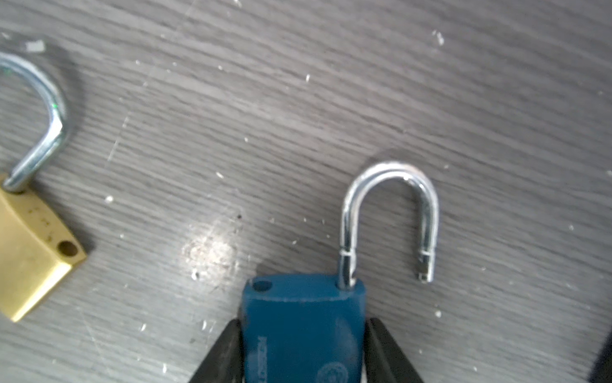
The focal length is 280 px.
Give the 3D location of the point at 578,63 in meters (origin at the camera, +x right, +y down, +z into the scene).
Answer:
(0.082, -0.036, 0.081)

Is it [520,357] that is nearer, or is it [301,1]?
[301,1]

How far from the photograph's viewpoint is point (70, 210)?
3.62 inches

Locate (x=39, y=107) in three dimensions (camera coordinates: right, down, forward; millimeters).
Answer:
(-82, -25, 85)

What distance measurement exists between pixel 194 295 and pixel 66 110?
66 mm

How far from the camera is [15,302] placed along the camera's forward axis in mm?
88

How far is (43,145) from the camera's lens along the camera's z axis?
0.083m

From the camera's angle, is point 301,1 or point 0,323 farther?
point 0,323

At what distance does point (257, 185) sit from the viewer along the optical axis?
9.0 centimetres

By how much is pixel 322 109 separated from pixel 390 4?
34mm

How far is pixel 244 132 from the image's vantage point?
8.6 centimetres

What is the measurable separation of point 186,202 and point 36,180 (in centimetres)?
4.8

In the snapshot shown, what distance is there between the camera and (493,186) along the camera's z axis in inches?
3.51

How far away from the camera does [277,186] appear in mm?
90

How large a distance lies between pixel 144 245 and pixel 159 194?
17mm

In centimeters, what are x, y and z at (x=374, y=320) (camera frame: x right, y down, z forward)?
(2.1, 3.7, 8.9)

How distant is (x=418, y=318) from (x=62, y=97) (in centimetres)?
12.9

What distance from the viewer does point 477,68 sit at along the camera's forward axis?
0.082m

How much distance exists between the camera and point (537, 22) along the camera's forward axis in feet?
0.259

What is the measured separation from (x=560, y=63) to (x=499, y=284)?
67 mm
